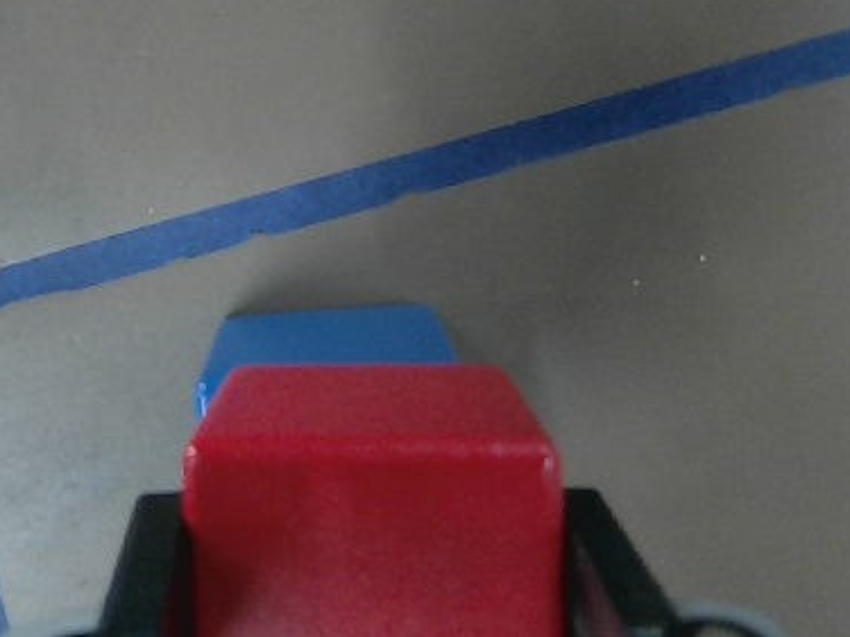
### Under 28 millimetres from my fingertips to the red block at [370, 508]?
Yes.

